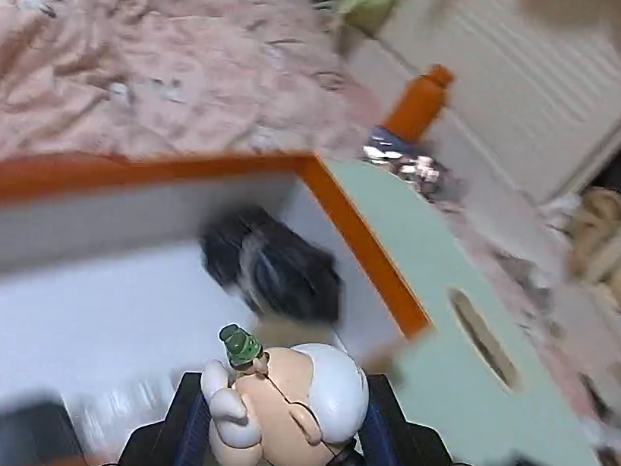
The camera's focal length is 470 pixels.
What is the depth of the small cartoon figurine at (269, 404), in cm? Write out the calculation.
Physical span ≈ 3.8 cm
Endpoints: (204, 395), (364, 417)
Span in pixels = √((364 − 204)² + (417 − 395)²) = 162 px
Distance from the camera = focal length × physical span / span in pixels = 470 × 3.8 / 162 = 11.0 cm
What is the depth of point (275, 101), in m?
0.698
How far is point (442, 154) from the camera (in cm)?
90.4
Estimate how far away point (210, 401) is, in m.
0.106
